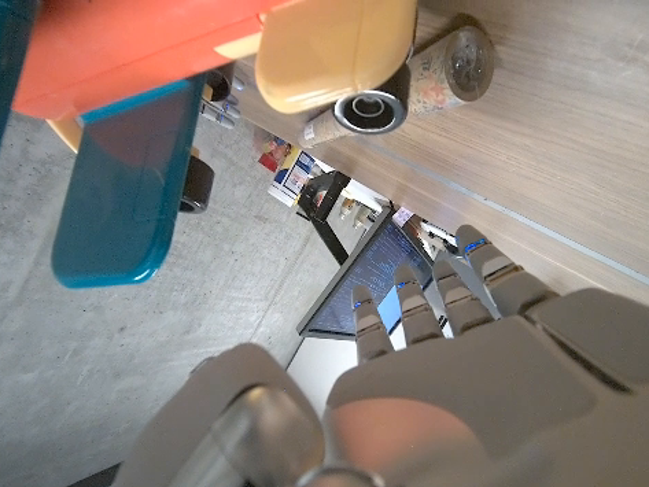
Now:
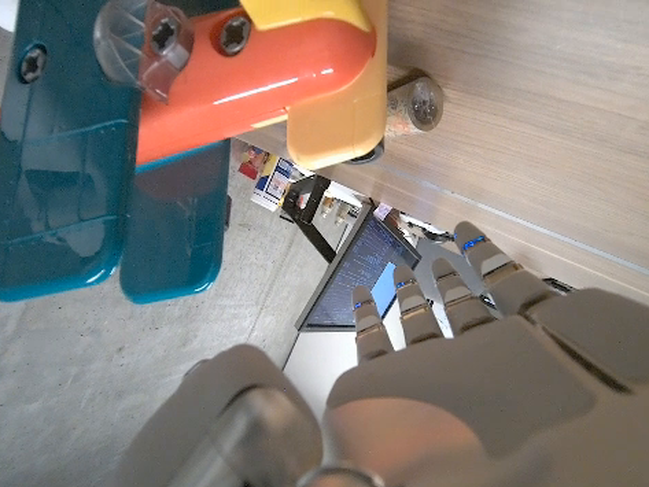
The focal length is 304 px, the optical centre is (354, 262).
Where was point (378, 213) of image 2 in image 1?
[397, 218]
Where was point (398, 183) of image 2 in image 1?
[423, 184]
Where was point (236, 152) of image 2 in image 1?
[258, 142]
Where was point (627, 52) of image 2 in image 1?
out of view
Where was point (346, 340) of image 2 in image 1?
[350, 347]
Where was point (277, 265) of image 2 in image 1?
[290, 262]
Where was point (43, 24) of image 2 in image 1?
out of view
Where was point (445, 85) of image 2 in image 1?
[499, 41]
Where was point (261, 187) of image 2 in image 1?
[279, 180]
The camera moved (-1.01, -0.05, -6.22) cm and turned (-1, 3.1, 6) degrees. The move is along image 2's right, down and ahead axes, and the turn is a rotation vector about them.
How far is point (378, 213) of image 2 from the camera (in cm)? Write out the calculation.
Same point in image 1: (397, 218)
Lens distortion: small
Without the rotation = (397, 218) rotated by (1, -3.1, -6) degrees = (375, 209)
Shift in y = 209 - 213 = -4 px, too small to triangulate
Depth ≈ 83.2 cm
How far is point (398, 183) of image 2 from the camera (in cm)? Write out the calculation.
Same point in image 1: (423, 184)
Lens distortion: small, but non-square pixels can throw off triangulation
Depth ≈ 54.1 cm
